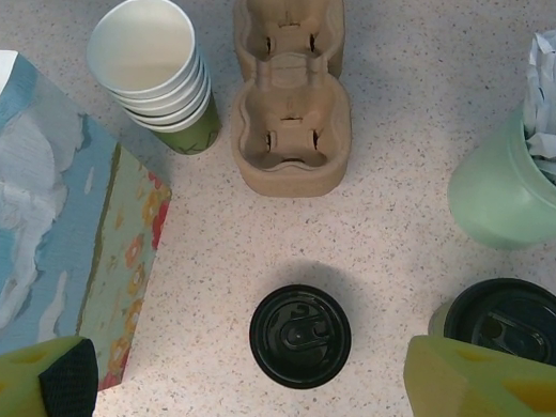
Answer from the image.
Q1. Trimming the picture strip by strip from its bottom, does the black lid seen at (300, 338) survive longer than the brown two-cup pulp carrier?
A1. No.

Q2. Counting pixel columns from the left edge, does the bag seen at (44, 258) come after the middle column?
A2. No.

